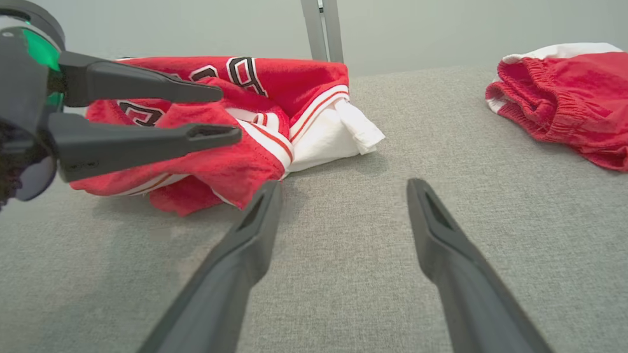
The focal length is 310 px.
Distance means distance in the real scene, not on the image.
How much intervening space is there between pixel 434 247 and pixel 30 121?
0.511 ft

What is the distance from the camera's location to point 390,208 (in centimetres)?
23.9

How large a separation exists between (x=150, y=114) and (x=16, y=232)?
18.9cm

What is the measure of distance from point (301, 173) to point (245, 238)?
0.672ft

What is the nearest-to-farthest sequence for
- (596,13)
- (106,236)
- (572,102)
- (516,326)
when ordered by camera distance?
(516,326) < (572,102) < (106,236) < (596,13)

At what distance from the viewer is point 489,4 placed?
2.163 ft

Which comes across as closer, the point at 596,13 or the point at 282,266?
the point at 282,266

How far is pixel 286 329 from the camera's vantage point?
192 mm

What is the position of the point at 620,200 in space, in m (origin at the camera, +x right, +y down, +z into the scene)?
(0.222, 0.018, 0.209)

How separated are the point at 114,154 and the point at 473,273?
14.7 centimetres

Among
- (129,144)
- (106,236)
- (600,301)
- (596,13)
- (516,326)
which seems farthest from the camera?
(596,13)

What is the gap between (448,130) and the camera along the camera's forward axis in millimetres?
302

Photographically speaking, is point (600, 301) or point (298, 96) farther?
point (298, 96)

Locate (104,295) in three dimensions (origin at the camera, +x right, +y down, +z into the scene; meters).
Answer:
(-0.150, 0.085, 0.232)

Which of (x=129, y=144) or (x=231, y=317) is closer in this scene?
(x=231, y=317)

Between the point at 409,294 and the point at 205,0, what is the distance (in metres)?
0.755

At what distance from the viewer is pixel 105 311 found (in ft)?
0.733

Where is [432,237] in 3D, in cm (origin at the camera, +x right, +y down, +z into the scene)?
(3.1, 1.6, 8.2)

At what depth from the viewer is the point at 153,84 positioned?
0.624 ft

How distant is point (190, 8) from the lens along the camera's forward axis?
71.2 centimetres

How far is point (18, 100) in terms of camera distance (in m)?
0.126

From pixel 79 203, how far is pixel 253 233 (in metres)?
0.318

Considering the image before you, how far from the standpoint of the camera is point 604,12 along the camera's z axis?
0.641 meters
